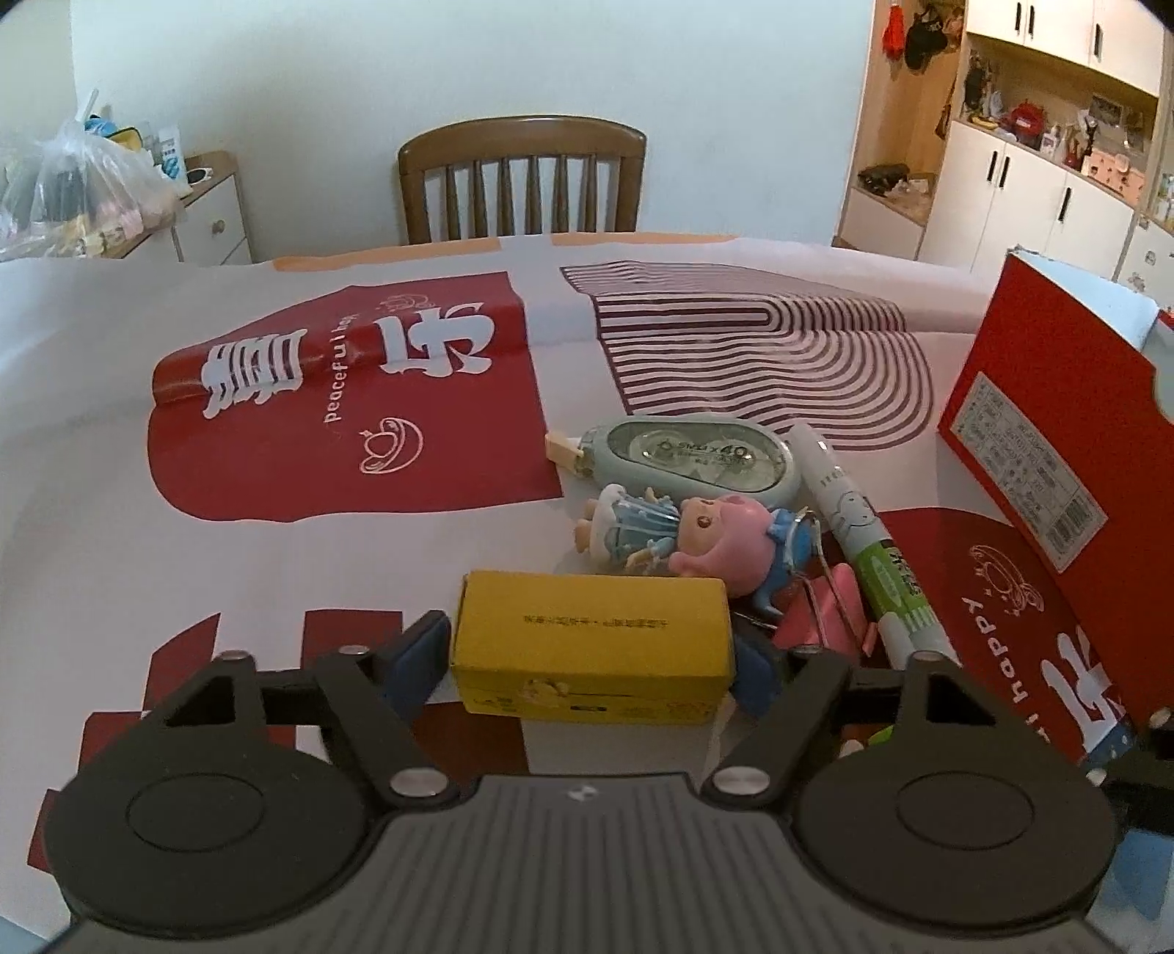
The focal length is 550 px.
How long is the yellow box at its longest point?
2.6 in
